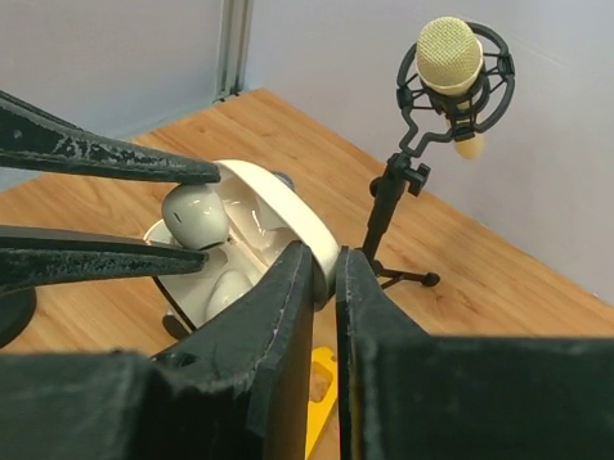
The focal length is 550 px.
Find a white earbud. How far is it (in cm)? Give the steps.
Pixel: (192, 210)
Edges: (162, 217), (227, 217)
Size in the image = 227 - 162 = 65 px
Real size ≈ 1.5 cm
Depth = focal length * real size / size in the image = 550 * 1.5 / 65 = 12.7 cm
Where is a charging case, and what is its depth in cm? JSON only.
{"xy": [272, 219], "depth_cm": 14.9}
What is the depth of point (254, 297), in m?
0.104
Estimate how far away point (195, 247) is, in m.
0.134
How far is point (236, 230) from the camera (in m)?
0.150
